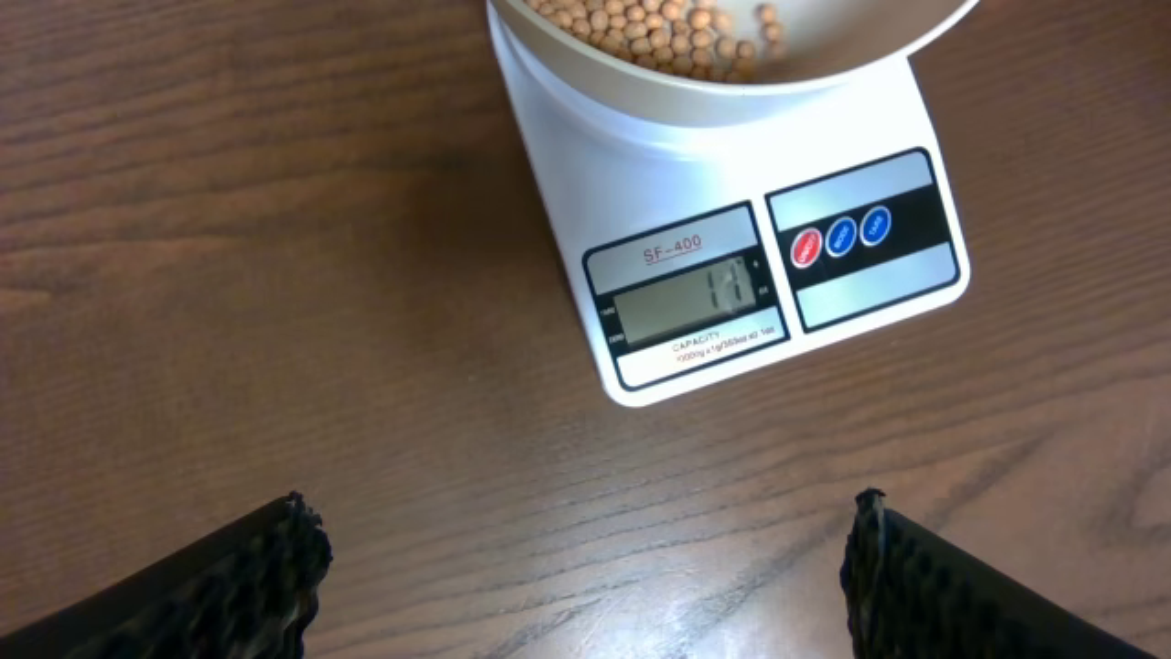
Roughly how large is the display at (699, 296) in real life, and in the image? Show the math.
Real size ≈ 5.1 cm
Opposite edges: (621, 321), (750, 280)
Size in pixels = √((750 - 621)² + (321 - 280)²) = 135 px
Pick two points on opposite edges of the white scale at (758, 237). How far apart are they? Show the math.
Real size ≈ 15.1 cm
Opposite edges: (548, 211), (919, 92)
Size in pixels = √((919 - 548)² + (211 - 92)²) = 390 px
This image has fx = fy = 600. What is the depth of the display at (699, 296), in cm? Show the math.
Depth = focal length × real size / size in pixels = 600 × 5.1 / 135 = 22.7 cm
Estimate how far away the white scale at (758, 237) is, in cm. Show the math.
Depth = focal length × real size / size in pixels = 600 × 15.1 / 390 = 23.2 cm
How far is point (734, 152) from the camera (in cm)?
22.2
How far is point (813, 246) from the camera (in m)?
0.225
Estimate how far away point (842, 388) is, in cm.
24.1
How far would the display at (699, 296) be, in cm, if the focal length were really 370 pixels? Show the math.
Depth = focal length × real size / size in pixels = 370 × 5.1 / 135 = 14.0 cm
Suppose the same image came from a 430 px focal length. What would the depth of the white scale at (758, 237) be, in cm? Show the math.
Depth = focal length × real size / size in pixels = 430 × 15.1 / 390 = 16.6 cm
